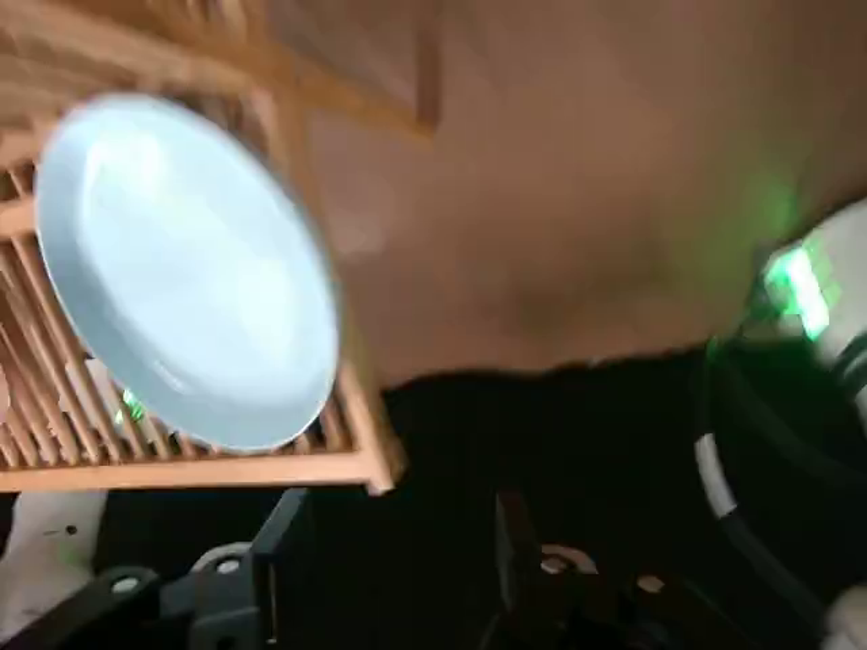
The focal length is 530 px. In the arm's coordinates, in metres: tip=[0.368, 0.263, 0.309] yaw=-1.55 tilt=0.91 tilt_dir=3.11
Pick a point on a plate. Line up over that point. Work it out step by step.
Plate: at (187, 267)
Spot straight below the gripper: above the picture
Gap right in the picture ≈ -0.128 m
Gap up in the picture ≈ -0.050 m
Picture right, in the arm's axes = (cos(yaw), sin(yaw)) = (cos(-1.55), sin(-1.55)) = (0.021, -1.000)
Picture up, in the arm's axes = (-sin(yaw), cos(yaw)) = (1.000, 0.021)
Move = gap right × picture right + gap up × picture up = -0.128 × (0.021, -1.000) + (-0.050) × (1.000, 0.021) = (-0.053, 0.127) m
New position = tip + move = (0.368, 0.263) + (-0.053, 0.127) = (0.315, 0.390) m
Length of the move = √((-0.053)² + 0.127²) = 0.138 m
Lined up already (within 0.02 m)? 0.138 ≥ 0.02, so no
